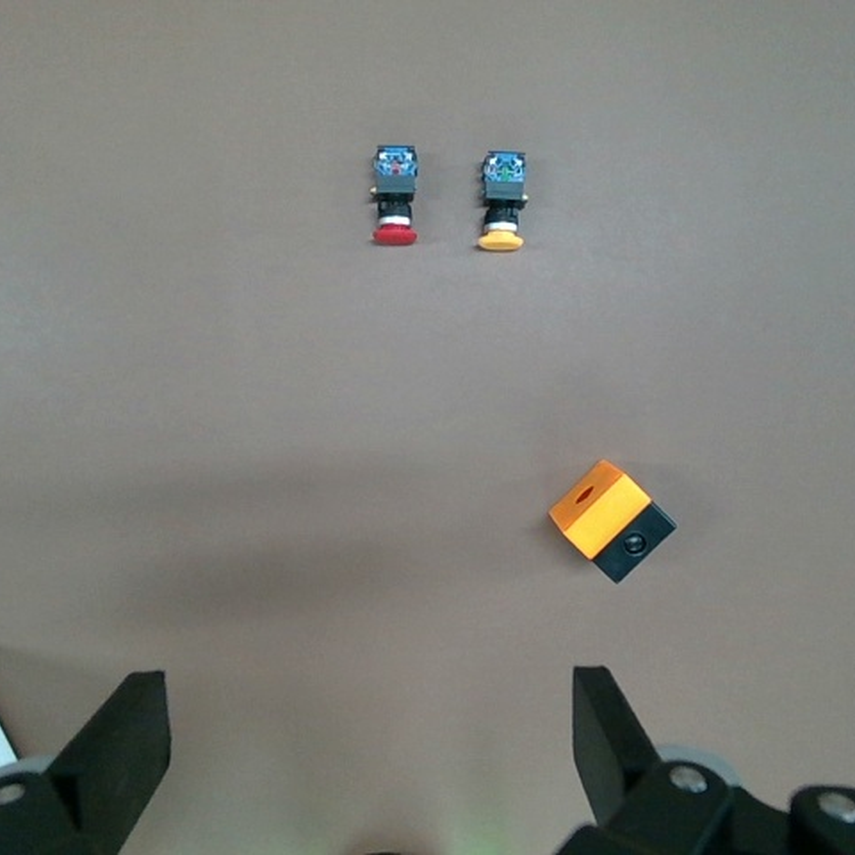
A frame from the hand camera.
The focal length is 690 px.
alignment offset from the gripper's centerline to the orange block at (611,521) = 18 cm to the right; 6 cm down
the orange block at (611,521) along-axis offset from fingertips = 40 cm
